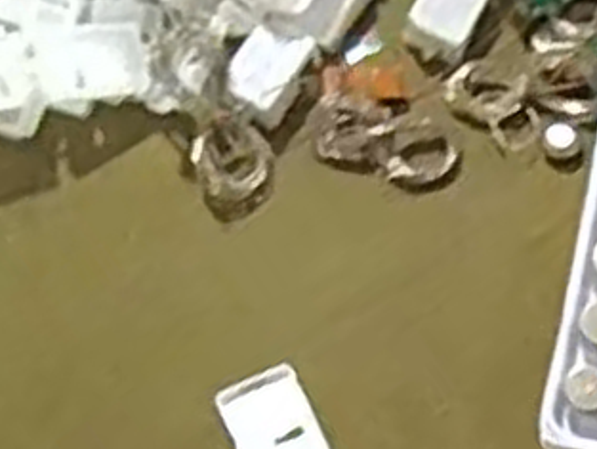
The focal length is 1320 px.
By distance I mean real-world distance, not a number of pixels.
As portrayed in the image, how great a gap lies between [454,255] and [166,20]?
10.3cm

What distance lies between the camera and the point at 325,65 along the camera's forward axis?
0.37m

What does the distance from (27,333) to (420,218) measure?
4.09 inches

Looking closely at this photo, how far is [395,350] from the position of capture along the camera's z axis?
338mm

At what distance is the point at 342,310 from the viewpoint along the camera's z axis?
0.34m

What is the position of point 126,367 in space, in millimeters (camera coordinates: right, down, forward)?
(-42, 36, 346)

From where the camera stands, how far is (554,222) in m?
0.35

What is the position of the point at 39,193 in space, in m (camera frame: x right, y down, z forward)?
(-0.067, -0.008, 0.369)

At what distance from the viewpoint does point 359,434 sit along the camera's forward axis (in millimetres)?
331

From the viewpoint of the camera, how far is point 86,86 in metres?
0.37

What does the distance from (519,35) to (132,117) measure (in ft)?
0.36

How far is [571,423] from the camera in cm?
31.5

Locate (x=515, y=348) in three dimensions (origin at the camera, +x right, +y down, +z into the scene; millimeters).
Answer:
(55, 32, 335)

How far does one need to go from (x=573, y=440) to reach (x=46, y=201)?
0.15m

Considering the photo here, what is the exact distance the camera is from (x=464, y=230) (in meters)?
0.35

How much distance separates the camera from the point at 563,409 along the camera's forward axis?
0.32 m

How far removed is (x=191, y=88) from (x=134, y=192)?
0.03m

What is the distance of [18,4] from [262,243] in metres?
0.09
